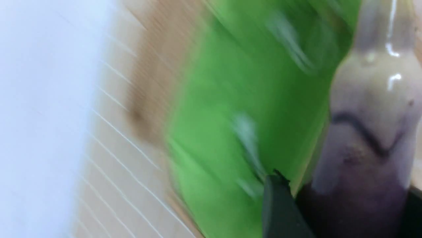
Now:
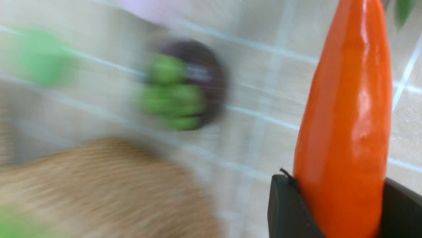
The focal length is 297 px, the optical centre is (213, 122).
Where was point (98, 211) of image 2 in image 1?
out of view
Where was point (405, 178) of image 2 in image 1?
out of view
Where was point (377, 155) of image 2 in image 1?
moved
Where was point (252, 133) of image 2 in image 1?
out of view
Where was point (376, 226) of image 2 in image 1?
on the gripper
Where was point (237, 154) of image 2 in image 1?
out of view
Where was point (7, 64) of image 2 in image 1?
out of view
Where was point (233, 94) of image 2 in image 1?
out of view
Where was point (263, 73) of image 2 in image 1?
out of view
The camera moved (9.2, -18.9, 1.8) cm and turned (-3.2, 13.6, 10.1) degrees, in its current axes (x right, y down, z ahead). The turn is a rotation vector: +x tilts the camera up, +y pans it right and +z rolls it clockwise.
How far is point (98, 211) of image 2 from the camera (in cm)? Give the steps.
Match in image 1: out of view, so can't triangulate
Estimated depth ~ 18.6 cm
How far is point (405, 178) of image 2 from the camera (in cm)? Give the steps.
Match in image 1: out of view, so can't triangulate
Estimated depth ~ 21.8 cm
